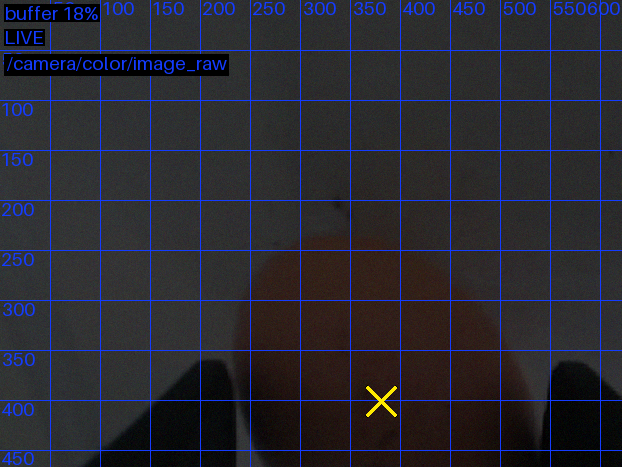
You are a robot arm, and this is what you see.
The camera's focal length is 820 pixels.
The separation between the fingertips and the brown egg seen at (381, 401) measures 0.8 centimeters.
